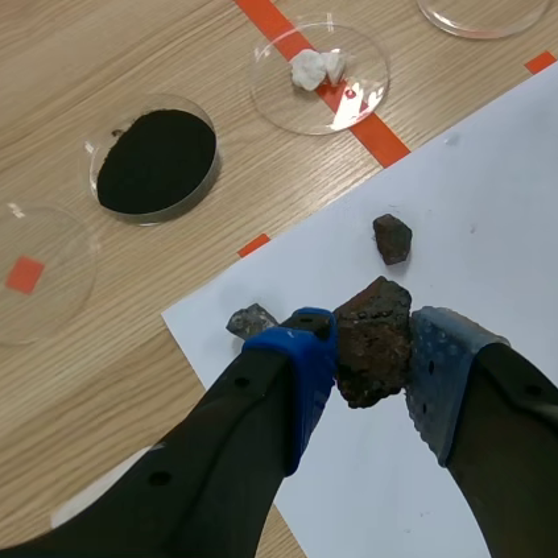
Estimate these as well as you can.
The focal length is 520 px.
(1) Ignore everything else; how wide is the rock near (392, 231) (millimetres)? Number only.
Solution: 20
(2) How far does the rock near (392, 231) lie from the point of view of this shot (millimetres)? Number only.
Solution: 279
